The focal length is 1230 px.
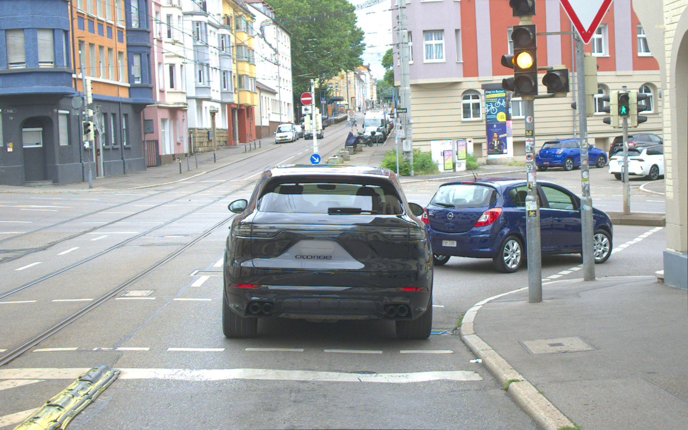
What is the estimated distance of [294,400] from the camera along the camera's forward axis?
867 cm

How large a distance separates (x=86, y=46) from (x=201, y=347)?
52.3 metres

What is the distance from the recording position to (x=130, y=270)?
19.1 meters

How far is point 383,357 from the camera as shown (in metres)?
10.8

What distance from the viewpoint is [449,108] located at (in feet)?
223

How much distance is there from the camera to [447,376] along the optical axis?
979cm

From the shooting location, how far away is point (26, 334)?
40.1 feet

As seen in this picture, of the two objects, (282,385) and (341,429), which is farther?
(282,385)

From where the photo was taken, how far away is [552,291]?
16.4 meters

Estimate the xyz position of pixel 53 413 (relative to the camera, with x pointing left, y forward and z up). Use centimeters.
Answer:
(183, 782, -129)

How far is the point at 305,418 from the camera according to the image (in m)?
8.03

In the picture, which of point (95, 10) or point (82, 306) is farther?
point (95, 10)

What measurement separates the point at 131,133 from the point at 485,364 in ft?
201

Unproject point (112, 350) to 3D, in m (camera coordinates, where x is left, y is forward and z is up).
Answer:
(2.05, 11.00, -1.25)

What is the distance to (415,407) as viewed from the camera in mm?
8480

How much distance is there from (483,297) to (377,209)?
575cm

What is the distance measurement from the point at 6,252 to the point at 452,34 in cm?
4687

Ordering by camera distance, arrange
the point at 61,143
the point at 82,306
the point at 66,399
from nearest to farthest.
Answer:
1. the point at 66,399
2. the point at 82,306
3. the point at 61,143

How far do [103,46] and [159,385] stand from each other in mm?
57786

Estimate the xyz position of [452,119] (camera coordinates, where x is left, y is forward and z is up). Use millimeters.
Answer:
(-6139, 67986, 5031)

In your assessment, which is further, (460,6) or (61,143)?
(460,6)

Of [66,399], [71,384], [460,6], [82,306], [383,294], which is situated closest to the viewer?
[66,399]

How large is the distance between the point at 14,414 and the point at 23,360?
8.15 ft
